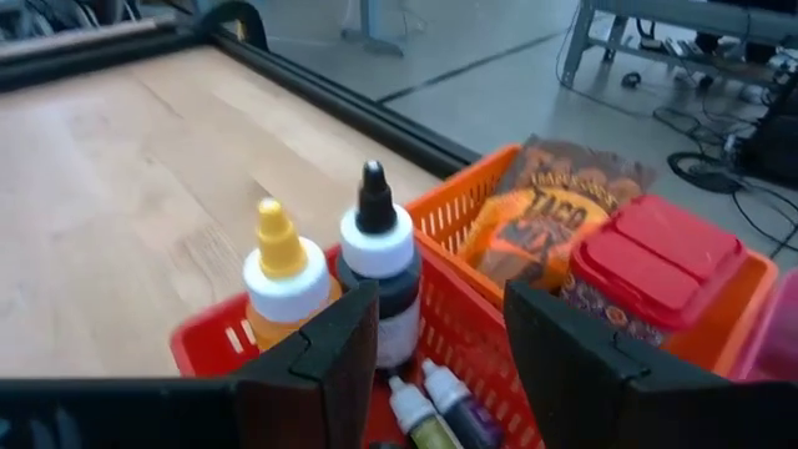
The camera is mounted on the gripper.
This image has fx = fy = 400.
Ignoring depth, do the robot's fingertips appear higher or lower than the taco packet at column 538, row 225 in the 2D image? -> Lower
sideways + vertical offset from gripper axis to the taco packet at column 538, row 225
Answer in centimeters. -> Right: 6.6 cm, then down: 2.3 cm
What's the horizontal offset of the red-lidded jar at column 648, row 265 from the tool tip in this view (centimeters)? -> Right: 8.3 cm
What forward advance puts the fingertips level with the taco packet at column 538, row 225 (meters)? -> Approximately 0.116 m
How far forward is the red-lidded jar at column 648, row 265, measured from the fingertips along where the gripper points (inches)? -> Approximately 1.6 in
